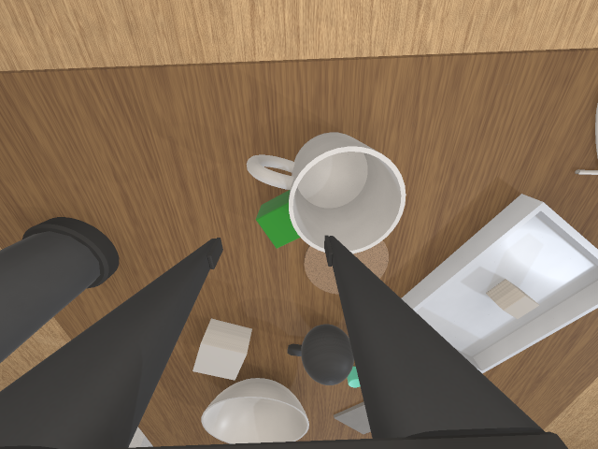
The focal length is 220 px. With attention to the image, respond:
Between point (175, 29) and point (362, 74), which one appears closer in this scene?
point (362, 74)

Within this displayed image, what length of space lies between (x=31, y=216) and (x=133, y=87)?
199 millimetres

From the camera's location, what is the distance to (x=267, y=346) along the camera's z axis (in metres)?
0.356

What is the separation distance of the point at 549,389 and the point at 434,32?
0.992 meters

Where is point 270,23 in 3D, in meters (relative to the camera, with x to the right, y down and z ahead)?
(-0.093, -0.654, 0.731)

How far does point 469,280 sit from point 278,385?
32.8cm

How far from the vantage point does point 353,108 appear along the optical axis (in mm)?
200

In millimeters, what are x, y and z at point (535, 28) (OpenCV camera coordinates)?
(776, -641, 734)

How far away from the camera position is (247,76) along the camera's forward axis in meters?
0.190

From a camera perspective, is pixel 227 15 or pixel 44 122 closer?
pixel 44 122

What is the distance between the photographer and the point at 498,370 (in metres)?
0.384

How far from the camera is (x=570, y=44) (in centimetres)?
75.3

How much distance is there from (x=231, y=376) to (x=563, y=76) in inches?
19.36

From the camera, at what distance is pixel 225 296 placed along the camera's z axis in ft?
1.006

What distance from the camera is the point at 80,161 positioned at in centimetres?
22.3

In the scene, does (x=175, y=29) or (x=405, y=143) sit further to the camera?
(x=175, y=29)

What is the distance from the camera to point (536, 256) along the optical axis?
0.888ft
